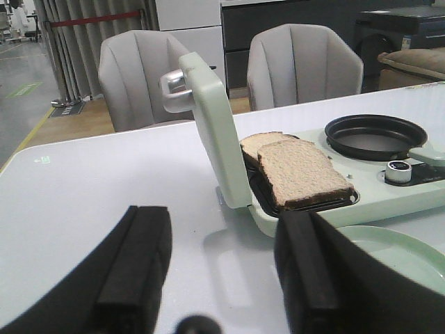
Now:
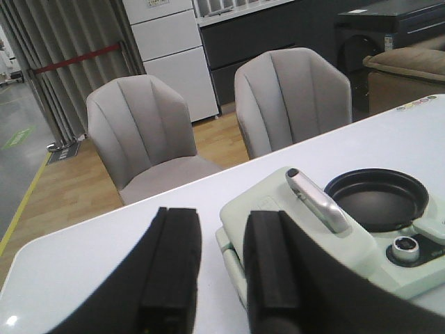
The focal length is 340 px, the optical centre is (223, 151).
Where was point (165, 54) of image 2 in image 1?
[183, 27]
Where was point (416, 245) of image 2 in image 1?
[409, 167]
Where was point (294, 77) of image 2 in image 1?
[309, 52]
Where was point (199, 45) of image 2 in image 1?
[218, 24]
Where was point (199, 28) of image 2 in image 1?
[221, 7]
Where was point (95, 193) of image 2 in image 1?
hidden
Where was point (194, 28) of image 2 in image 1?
[216, 7]
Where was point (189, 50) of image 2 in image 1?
[207, 27]
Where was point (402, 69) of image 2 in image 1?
[415, 67]
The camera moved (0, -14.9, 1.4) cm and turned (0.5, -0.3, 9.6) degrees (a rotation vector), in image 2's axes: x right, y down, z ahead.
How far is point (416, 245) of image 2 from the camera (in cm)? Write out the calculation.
Same point in image 1: (409, 167)
Lens distortion: small
With the camera's turn undone = (409, 167) rotated by (-0.5, 0.3, -9.6) degrees = (412, 139)
Disparity in y = 139 - 245 = -106 px
Pixels from centre = 139 - 151 = -12 px
Depth = (focal length · move down - pixels from centre · move ahead) / disparity = (340 · (-14.9) - (-12) · 1.4) / (-106) = (-5066 - (-16.8)) / (-106) = -5049.2 / (-106) = 47.6 cm
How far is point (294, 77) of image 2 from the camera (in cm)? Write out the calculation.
Same point in image 1: (309, 52)
Lens distortion: small
With the camera's turn undone = (309, 52) rotated by (-0.5, 0.3, -9.6) degrees = (293, 42)
Disparity in y = 42 - 77 = -35 px
Pixels from centre = 42 - 151 = -109 px
Depth = (focal length · move down - pixels from centre · move ahead) / disparity = (340 · (-14.9) - (-109) · 1.4) / (-35) = (-5066 - (-152.6)) / (-35) = -4913.4 / (-35) = 140.4 cm
